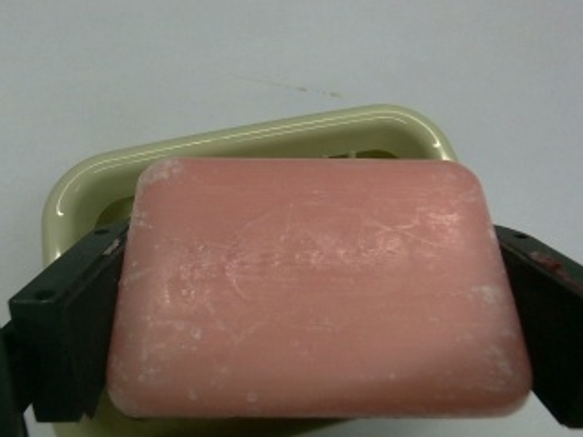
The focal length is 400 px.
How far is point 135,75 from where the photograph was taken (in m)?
0.162

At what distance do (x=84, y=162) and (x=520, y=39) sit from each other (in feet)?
0.660

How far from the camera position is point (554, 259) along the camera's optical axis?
0.253 ft

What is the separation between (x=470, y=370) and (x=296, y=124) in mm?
82

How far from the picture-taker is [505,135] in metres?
0.171

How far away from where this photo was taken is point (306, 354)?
0.066 meters

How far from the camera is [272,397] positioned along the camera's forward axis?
2.51 inches

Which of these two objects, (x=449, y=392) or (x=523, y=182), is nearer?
(x=449, y=392)

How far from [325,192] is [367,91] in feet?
0.353

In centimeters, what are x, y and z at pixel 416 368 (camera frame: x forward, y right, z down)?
(6.7, 2.1, 2.5)

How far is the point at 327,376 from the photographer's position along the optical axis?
65 mm

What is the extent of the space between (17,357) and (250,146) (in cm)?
8.0

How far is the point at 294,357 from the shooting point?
2.59 inches

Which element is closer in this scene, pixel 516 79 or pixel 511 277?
pixel 511 277

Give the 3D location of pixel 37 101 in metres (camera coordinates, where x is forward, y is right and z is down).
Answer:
(0.152, -0.103, -0.048)

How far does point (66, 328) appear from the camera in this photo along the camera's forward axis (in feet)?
0.197

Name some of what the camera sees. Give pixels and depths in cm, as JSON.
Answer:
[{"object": "soap", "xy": [316, 281], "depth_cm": 7.2}, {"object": "dish", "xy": [243, 144], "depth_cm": 11.8}]
